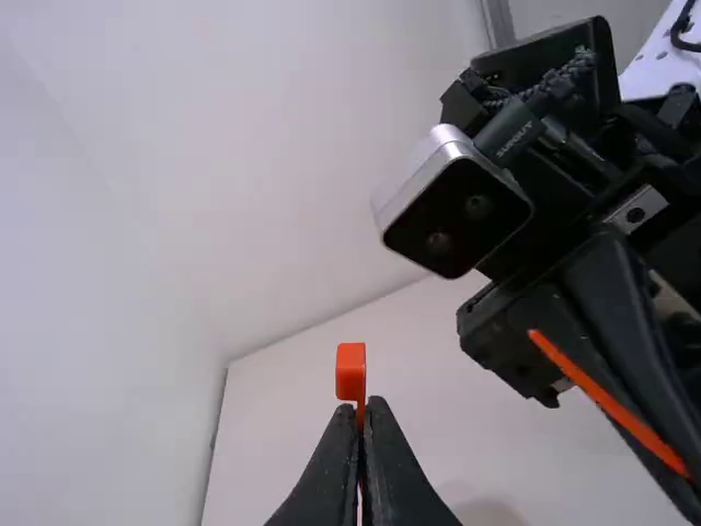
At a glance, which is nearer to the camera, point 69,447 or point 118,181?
point 69,447

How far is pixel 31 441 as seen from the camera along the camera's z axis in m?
0.43

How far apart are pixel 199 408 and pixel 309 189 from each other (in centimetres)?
46.9

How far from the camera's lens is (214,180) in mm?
832

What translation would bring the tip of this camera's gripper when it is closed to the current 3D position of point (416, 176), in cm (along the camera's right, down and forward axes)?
(1.8, -6.4, 4.4)

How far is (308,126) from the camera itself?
0.82 metres

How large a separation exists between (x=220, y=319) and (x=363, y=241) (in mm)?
360

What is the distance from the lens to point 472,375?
0.67 m

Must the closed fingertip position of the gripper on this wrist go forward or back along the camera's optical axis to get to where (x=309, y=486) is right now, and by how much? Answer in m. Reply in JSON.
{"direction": "back", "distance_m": 0.035}

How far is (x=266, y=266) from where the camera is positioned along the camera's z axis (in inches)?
36.22

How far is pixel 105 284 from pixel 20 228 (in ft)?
0.50

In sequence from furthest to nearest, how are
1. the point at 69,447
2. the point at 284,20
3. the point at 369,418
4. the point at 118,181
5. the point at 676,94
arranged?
the point at 118,181 > the point at 284,20 > the point at 69,447 > the point at 676,94 > the point at 369,418

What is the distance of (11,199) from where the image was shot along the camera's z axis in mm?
555

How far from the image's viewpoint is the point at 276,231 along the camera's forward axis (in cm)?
89.3

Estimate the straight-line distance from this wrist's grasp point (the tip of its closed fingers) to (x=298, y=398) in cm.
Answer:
72.6

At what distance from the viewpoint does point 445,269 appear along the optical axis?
0.514ft

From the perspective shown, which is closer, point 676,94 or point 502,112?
point 502,112

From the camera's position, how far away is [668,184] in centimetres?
14.8

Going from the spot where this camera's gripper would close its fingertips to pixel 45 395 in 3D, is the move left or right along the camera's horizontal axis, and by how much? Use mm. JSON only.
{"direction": "left", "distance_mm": 353}

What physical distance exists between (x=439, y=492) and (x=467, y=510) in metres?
0.04

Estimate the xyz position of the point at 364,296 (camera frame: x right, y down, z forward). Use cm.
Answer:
(1.0, 6.7, 98.8)

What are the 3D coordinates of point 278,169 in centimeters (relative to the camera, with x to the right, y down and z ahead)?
(-16.1, -19.4, 84.6)

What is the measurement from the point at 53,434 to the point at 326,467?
53.8 cm

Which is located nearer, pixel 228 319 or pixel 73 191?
pixel 73 191

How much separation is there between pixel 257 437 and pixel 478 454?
1.235 feet

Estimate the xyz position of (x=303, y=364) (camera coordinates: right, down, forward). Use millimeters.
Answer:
(-114, 199, 875)

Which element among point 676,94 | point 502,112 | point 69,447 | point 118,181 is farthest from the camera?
point 118,181
